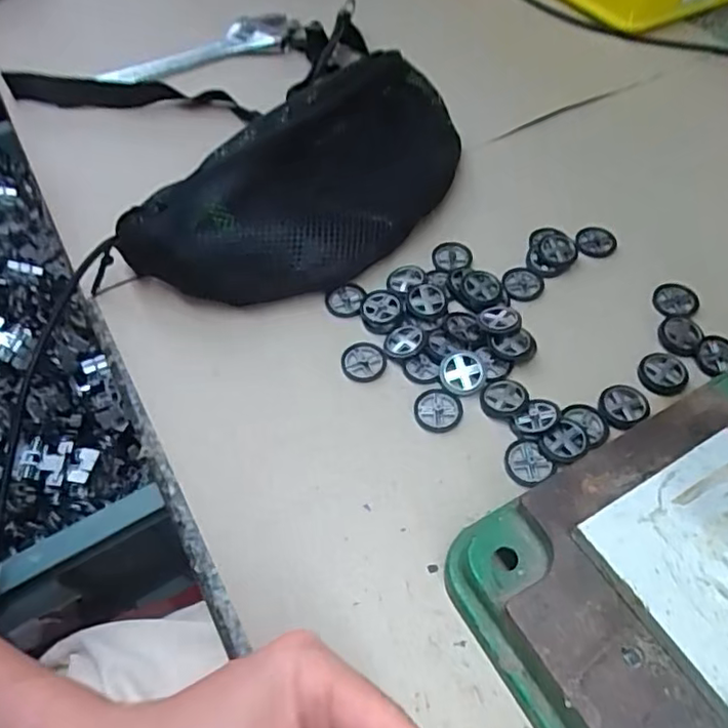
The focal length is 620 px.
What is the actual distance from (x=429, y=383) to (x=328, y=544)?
0.372ft

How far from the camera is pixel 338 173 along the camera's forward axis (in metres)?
0.41

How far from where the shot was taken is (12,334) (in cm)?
46.3

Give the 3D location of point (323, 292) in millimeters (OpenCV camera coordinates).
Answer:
(-27, -48, 417)

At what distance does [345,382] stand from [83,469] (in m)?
0.20

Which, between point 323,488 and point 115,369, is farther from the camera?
point 115,369

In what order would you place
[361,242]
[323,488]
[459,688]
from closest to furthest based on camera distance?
[459,688] → [323,488] → [361,242]

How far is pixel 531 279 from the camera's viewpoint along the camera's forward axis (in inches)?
16.57

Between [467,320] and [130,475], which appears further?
[130,475]

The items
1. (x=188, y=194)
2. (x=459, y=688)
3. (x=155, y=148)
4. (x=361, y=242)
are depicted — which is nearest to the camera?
(x=459, y=688)

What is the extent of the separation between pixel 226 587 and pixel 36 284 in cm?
35.7

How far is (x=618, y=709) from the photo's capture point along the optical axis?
23.5cm

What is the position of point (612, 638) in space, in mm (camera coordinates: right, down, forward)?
(101, 111, 250)

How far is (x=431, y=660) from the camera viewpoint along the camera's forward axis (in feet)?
0.94

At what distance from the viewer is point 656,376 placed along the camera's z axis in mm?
366

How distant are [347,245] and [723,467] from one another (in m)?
0.25

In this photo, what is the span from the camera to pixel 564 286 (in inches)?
16.42

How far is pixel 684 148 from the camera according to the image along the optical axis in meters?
0.52

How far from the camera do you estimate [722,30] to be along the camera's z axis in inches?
24.12

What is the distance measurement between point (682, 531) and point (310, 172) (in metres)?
0.30

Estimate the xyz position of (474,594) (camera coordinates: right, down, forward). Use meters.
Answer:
(0.051, 0.106, 0.285)

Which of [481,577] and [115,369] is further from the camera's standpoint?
[115,369]

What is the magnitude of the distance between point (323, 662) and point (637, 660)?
0.13m
